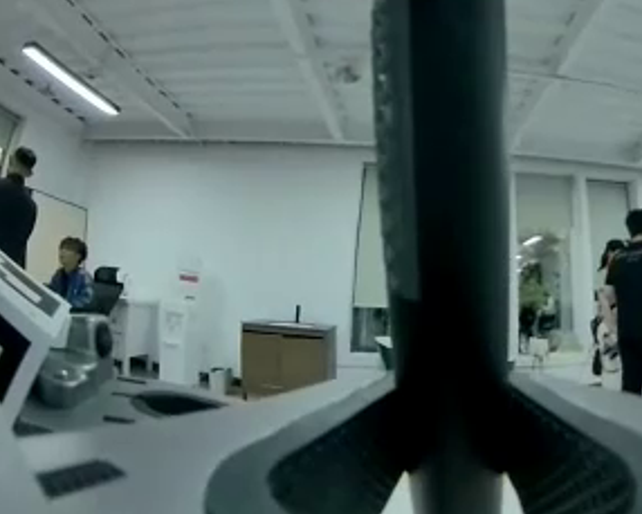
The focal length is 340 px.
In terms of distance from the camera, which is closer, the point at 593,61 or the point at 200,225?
the point at 593,61

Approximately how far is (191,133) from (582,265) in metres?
4.685

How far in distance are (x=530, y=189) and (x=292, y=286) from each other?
281.3 cm

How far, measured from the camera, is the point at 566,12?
135.8 centimetres

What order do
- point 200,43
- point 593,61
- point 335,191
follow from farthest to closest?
point 335,191 → point 200,43 → point 593,61

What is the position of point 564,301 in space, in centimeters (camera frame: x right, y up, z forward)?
(257.7, -59.2, 306.6)

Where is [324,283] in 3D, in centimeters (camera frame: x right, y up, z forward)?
(3.0, -27.6, 362.7)

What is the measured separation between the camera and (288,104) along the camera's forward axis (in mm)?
3288

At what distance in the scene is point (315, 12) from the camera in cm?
199.9

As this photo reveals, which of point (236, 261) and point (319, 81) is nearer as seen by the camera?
point (319, 81)

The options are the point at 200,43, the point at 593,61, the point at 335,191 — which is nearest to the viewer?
the point at 593,61

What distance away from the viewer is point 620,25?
125.8cm

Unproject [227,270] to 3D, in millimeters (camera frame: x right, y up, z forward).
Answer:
(-989, -149, 3852)

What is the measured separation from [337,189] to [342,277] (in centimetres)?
91.9

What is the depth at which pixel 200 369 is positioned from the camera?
367.0 cm

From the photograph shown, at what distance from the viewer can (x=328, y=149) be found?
3.701 metres

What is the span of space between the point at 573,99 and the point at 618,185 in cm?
161.6

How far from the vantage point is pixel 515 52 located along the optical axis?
1875 mm

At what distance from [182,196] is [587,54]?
13.951 ft

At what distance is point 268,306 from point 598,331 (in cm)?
313.0

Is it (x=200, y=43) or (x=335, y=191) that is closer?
(x=200, y=43)

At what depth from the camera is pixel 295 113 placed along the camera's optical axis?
3.464 metres

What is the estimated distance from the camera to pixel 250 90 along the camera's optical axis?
3164 mm
